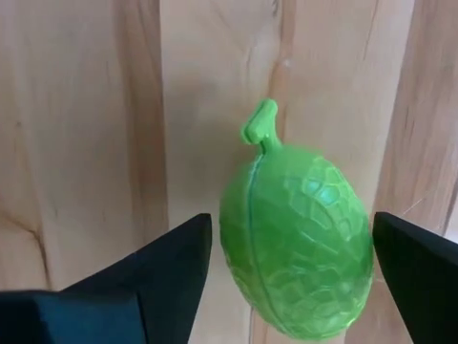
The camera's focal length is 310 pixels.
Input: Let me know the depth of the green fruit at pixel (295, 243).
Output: 90 millimeters, roughly.
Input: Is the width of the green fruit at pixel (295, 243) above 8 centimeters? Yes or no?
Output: No
